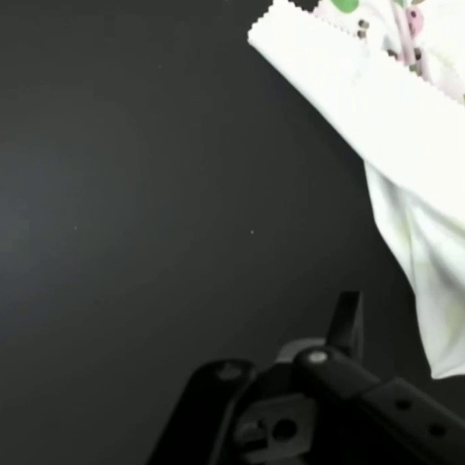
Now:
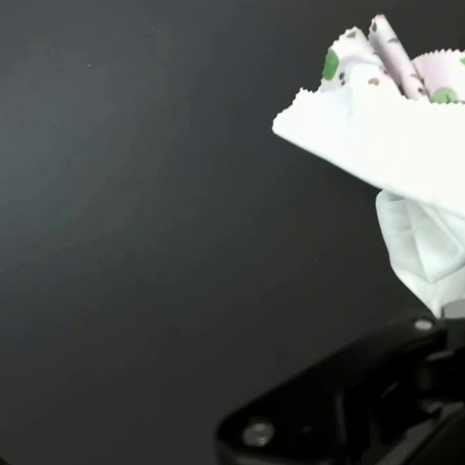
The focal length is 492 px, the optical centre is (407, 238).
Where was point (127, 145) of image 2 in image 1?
out of view
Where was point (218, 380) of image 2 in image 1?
out of view
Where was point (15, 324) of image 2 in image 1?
out of view
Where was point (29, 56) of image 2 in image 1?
out of view
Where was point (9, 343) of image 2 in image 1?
out of view
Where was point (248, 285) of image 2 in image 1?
out of view
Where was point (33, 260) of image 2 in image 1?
out of view
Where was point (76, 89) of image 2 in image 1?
out of view
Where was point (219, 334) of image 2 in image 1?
out of view
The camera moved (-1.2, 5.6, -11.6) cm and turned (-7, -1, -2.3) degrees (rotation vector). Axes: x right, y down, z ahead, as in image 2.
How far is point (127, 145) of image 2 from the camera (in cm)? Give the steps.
Same point in image 1: out of view, so can't triangulate
Depth by eye ≈ 32.3 cm
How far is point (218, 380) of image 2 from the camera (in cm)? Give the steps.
Same point in image 1: out of view, so can't triangulate
Depth by eye ≈ 38.9 cm
